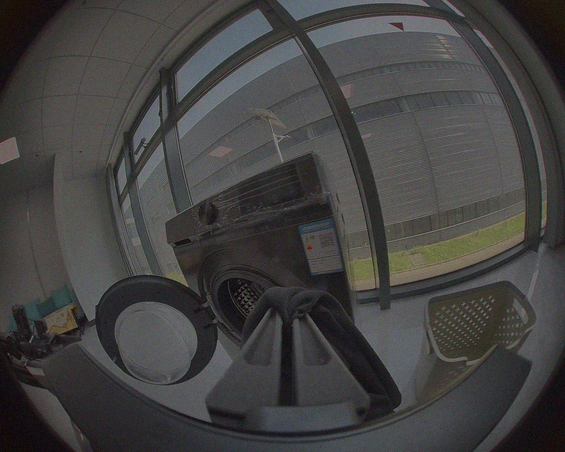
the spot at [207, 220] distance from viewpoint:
36.7 centimeters
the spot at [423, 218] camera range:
68.5 centimeters
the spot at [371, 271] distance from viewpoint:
84.7 centimeters
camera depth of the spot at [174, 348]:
33.5 centimeters
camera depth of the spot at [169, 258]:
182.3 centimeters
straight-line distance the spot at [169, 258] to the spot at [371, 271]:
236.8 centimeters
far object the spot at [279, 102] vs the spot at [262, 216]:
the spot at [279, 102]
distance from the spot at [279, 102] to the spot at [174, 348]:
137.7 centimeters
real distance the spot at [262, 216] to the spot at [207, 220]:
16.1 centimeters
